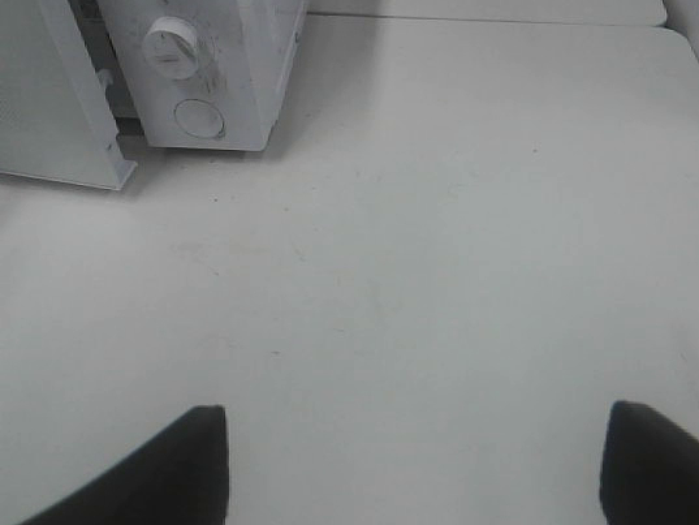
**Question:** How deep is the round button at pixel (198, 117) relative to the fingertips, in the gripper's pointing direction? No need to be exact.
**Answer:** 41 cm.

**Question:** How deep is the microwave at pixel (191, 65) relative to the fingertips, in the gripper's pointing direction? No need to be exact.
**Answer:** 37 cm.

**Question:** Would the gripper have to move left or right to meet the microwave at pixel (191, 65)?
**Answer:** The microwave at pixel (191, 65)? left.

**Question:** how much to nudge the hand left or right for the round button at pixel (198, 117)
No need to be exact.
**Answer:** Close to 16 cm left.

